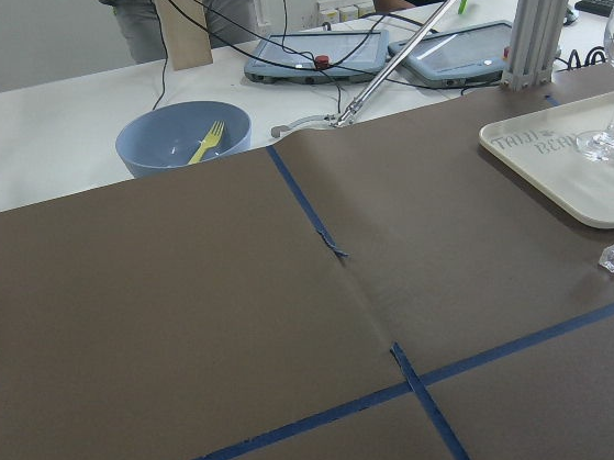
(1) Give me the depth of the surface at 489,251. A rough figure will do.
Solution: 498 mm.
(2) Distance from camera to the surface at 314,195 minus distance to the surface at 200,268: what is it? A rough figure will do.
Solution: By about 80 mm.
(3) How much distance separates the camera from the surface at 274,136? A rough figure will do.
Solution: The camera is 900 mm from the surface at 274,136.
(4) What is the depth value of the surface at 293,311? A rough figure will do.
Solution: The camera is 458 mm from the surface at 293,311.
